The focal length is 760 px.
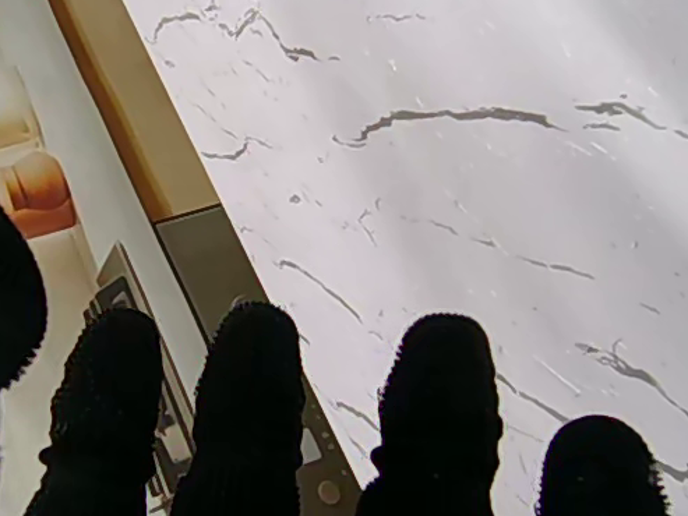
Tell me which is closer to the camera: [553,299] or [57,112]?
[553,299]

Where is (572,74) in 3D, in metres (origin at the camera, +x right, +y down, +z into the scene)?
(0.051, -0.042, 0.191)

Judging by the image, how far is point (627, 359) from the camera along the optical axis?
20.4 centimetres

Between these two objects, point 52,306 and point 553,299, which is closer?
point 553,299

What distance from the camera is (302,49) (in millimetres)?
317

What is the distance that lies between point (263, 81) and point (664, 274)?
23.1 centimetres

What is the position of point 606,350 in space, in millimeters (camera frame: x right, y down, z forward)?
(67, 25, 210)

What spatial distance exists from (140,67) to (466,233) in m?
0.645

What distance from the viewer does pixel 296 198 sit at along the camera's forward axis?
37.7 cm

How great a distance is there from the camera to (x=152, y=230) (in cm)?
69.5

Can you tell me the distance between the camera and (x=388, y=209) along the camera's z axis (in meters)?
0.294

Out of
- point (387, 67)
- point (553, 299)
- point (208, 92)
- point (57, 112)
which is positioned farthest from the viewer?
point (57, 112)

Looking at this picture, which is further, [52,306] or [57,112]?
[57,112]

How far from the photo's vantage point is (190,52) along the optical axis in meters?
0.468

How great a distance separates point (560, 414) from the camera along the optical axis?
9.38 inches

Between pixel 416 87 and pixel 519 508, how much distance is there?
5.92 inches

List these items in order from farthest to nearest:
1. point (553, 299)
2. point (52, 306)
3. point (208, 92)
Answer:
point (52, 306) > point (208, 92) > point (553, 299)

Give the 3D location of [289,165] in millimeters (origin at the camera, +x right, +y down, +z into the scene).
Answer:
(-28, -44, 371)

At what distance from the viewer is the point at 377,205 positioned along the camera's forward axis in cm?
30.0

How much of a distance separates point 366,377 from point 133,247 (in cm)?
37.9

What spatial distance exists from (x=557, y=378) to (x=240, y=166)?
260 mm

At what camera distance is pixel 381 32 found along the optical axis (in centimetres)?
25.9

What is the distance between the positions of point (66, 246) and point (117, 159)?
0.111 meters
